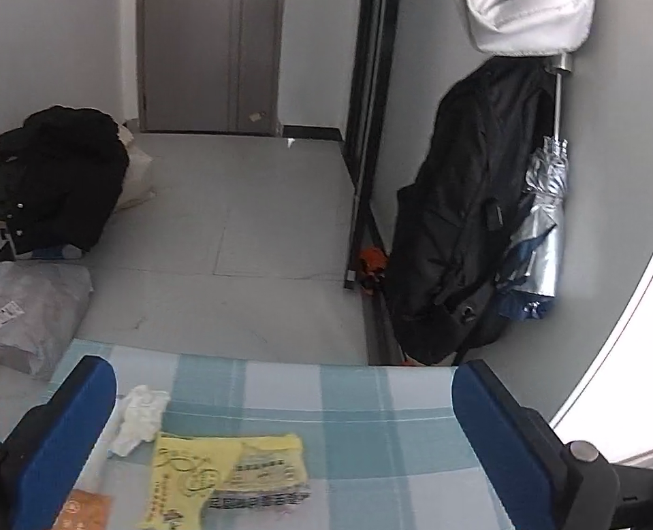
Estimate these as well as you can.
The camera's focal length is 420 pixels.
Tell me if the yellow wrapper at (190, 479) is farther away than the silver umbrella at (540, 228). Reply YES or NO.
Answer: NO.
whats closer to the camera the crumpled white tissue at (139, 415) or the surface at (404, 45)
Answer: crumpled white tissue at (139, 415)
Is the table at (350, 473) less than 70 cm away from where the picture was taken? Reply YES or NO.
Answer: YES.
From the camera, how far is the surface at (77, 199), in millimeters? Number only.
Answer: 947
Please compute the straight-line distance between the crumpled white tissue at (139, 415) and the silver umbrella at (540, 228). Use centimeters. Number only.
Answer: 45.9
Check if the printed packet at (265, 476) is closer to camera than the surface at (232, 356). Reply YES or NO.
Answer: YES.
